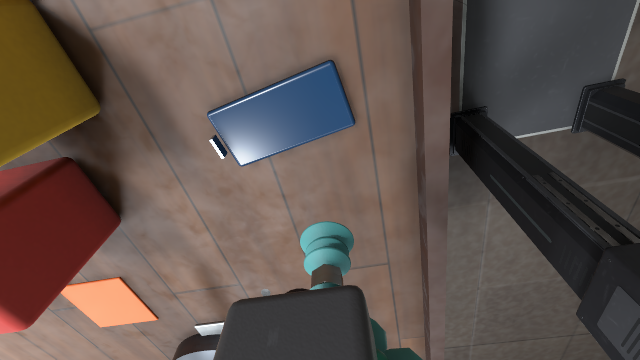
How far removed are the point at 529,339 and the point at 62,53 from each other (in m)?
2.66

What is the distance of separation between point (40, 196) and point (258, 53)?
0.22 m

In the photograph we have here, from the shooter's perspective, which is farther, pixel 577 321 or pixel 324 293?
pixel 577 321

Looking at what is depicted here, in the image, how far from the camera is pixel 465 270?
157.0 centimetres

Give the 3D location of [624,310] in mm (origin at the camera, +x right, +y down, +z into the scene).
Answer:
(364, 156, 342)

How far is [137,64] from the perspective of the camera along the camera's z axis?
233mm

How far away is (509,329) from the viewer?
74.29 inches

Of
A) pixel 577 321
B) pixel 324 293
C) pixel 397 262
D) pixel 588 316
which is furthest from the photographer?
pixel 577 321

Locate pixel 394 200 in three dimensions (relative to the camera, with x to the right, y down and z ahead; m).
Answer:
(0.080, 0.022, 0.308)

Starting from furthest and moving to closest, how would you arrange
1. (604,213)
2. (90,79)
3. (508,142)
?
(508,142)
(604,213)
(90,79)

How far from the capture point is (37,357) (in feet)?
1.66

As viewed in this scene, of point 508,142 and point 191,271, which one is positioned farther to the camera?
point 508,142

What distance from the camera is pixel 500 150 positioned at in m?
0.63

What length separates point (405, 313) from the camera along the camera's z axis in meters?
0.42

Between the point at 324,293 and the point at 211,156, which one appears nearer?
the point at 324,293

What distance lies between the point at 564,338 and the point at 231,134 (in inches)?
105.03

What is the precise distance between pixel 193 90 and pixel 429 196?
0.757 feet

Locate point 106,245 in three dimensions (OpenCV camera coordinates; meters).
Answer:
(-0.261, 0.080, 0.349)

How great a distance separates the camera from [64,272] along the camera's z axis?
0.822 feet

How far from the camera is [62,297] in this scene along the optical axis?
408 mm

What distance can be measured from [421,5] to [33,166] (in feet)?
1.18

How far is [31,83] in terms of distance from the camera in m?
0.20

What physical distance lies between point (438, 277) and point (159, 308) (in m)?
0.39
